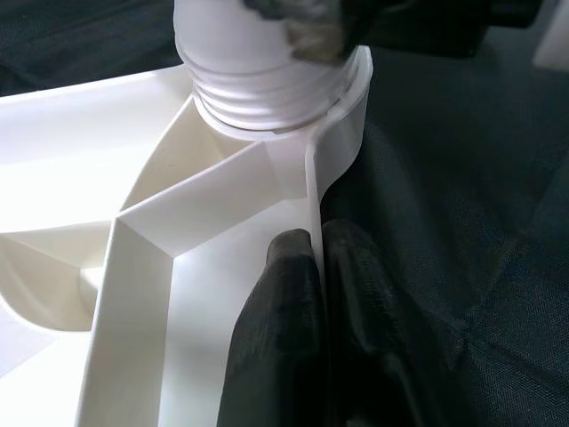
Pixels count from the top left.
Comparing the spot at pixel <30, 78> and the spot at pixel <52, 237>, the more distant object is the spot at pixel <30, 78>.
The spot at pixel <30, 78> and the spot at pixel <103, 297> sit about eight inches from each other.
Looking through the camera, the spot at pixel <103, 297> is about four inches away.
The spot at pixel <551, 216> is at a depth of five inches.
